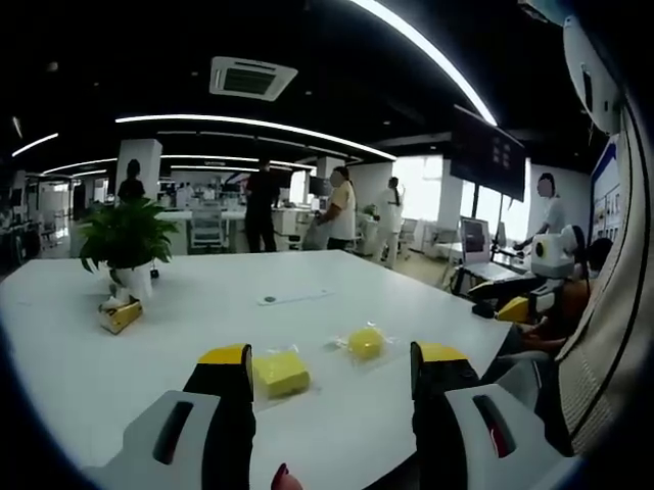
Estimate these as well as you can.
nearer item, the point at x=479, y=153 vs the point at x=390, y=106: point at x=479, y=153
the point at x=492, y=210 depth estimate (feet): 12.1
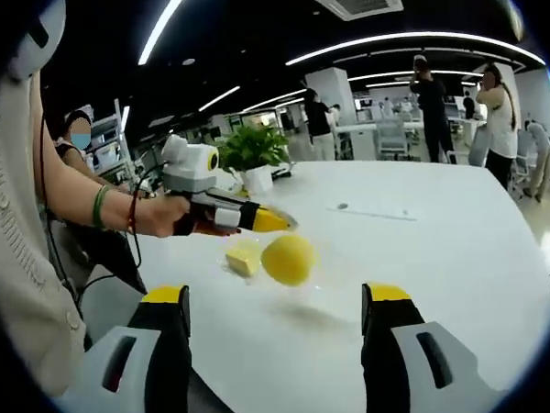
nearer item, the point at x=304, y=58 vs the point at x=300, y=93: point at x=304, y=58
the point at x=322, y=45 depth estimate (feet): 9.6
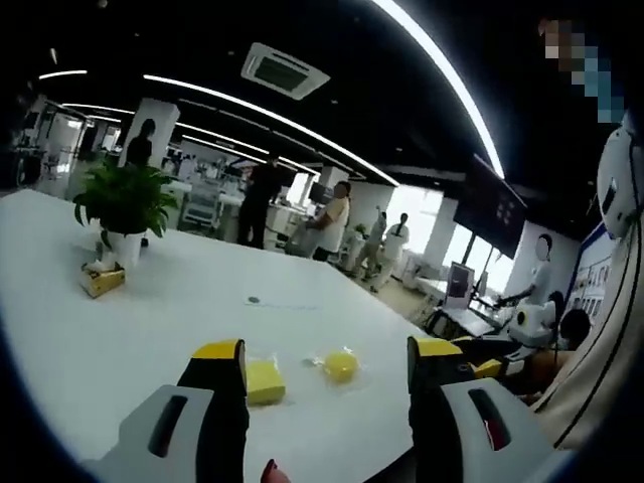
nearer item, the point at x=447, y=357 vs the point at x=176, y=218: point at x=447, y=357
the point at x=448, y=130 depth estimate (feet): 8.2
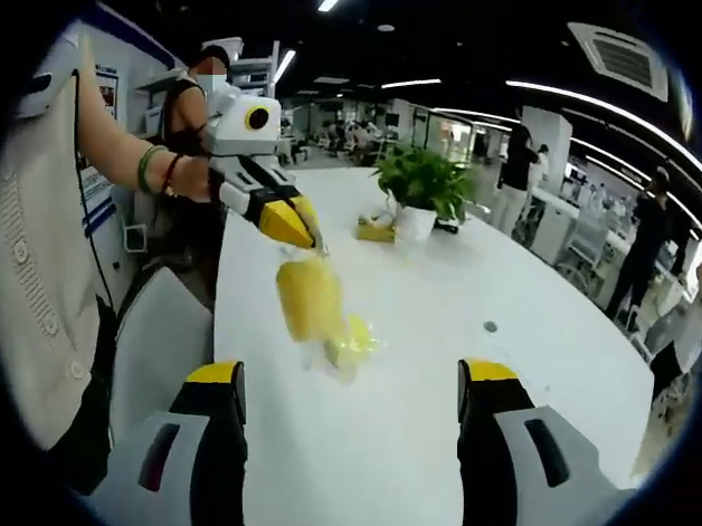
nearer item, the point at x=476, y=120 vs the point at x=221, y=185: point at x=221, y=185
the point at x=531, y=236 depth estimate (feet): 8.2
